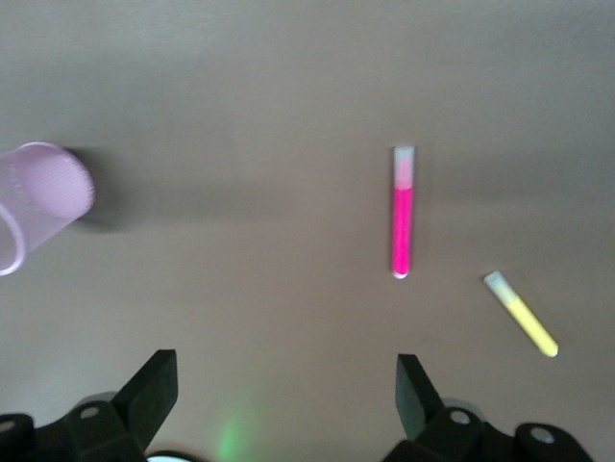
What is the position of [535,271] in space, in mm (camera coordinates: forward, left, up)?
(367, -224, -37)

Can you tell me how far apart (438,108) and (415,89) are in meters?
0.025

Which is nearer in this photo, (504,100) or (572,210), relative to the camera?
(504,100)

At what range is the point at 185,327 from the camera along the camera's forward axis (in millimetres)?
456

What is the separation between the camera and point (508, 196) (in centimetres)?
33.2

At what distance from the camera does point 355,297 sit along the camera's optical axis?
0.406 meters

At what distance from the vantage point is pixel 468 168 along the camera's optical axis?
12.72 inches

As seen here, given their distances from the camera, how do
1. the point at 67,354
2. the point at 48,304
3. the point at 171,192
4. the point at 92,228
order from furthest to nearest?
the point at 67,354 → the point at 48,304 → the point at 92,228 → the point at 171,192

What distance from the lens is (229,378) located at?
1.622 ft

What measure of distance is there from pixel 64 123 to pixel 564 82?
1.395ft

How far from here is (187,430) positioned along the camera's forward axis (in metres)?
0.567

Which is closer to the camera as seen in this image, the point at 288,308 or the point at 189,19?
the point at 189,19

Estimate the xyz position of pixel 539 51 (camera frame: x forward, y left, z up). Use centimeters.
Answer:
(27.4, -17.0, 13.6)

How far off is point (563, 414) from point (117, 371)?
588 mm

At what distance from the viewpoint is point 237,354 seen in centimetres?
47.0

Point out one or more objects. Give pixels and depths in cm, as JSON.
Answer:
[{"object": "yellow marker", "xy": [521, 314], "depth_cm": 38.8}, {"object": "upright pink cup", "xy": [38, 202], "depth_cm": 30.8}]

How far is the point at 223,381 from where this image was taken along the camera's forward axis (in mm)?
499

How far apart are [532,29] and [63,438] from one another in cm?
34.8
